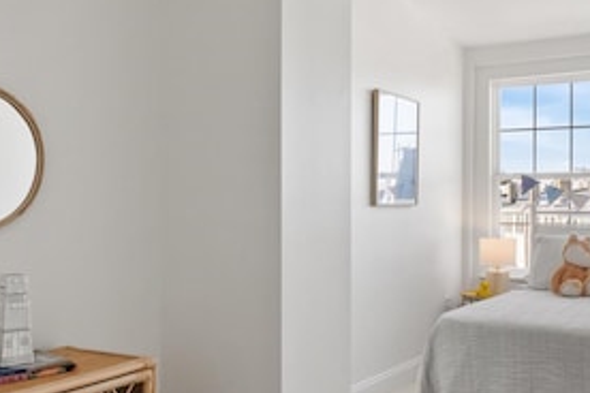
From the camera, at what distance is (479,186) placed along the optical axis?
5714 millimetres

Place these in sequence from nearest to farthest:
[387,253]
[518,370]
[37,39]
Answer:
[37,39] → [518,370] → [387,253]

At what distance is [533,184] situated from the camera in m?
5.47

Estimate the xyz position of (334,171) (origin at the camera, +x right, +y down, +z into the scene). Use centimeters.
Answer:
(15, -9, 264)

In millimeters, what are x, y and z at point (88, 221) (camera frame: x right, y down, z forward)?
(-672, 84, 2418)

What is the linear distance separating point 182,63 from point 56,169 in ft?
1.98

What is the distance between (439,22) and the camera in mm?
5111

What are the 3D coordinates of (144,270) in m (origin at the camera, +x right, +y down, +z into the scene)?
(-0.53, 0.27, 2.60)

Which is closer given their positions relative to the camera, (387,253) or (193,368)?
(193,368)

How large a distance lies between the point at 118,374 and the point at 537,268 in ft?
11.1

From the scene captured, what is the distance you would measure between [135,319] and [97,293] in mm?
194

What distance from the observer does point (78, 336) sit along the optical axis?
2.37 metres

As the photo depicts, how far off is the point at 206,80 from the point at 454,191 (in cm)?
342

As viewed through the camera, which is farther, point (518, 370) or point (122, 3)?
point (518, 370)

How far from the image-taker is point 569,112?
215 inches

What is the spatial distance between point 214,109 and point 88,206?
53 centimetres

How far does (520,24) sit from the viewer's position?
508 cm

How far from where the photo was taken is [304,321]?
247 centimetres

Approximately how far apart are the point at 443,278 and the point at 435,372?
1.98 meters

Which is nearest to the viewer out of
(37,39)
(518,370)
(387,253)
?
(37,39)

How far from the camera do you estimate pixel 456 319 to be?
3404mm

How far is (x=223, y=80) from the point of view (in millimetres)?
2520

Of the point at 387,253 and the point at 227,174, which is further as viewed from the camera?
the point at 387,253
